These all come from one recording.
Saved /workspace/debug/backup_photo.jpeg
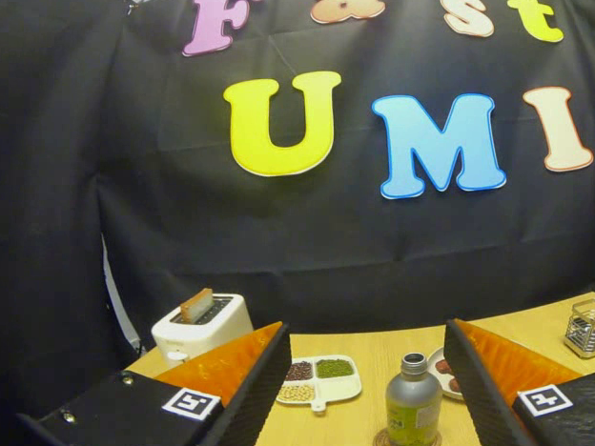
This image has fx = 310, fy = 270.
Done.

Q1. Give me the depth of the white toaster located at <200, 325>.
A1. 17.9 inches.

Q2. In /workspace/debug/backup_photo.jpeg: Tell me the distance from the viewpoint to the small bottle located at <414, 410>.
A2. 9.2 inches.

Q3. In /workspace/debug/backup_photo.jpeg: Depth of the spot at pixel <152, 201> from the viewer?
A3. 31.6 inches.

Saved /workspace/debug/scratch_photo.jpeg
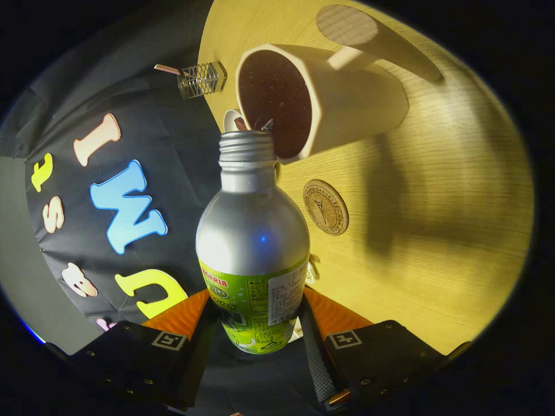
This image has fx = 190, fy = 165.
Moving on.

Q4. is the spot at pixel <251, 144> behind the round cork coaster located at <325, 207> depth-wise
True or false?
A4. False.

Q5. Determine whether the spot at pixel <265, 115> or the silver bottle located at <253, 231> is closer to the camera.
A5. The silver bottle located at <253, 231>.

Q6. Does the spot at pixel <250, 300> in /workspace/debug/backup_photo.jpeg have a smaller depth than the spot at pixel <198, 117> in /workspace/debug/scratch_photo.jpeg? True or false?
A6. False.

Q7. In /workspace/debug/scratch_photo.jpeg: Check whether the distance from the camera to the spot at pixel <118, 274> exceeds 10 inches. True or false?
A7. True.

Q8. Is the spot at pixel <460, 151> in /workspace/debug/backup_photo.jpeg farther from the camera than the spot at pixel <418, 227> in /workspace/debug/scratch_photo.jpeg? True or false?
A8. True.

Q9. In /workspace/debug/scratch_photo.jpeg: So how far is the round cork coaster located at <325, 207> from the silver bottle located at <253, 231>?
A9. 7.7 inches.

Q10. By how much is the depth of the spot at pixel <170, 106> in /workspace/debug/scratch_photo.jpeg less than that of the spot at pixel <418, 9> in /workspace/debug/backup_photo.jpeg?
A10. 4.1 inches.

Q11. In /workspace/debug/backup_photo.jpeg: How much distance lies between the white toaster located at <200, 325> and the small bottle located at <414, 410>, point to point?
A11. 13.4 inches.

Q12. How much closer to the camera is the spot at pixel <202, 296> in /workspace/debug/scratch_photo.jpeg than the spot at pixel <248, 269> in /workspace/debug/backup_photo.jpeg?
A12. 25.9 inches.

